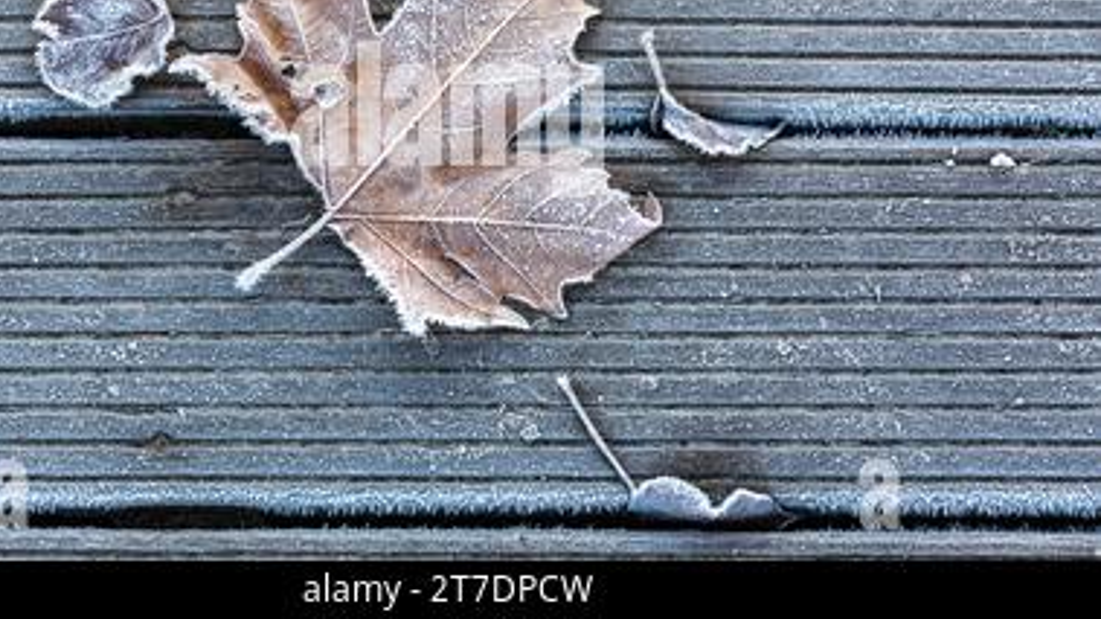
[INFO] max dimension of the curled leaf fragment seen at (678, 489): 10.3 centimeters
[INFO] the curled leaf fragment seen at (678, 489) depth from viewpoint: 104.9 centimeters
